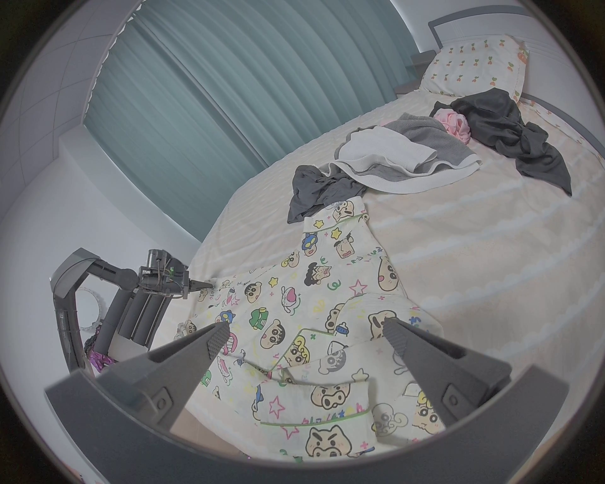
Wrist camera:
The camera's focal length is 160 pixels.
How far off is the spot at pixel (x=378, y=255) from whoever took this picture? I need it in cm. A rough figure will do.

25 cm

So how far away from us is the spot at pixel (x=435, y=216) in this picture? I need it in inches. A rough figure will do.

9 in

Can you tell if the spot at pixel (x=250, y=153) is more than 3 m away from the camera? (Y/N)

N

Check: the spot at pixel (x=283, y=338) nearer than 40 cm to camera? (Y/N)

Y

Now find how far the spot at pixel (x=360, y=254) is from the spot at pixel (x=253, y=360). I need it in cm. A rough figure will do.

26 cm

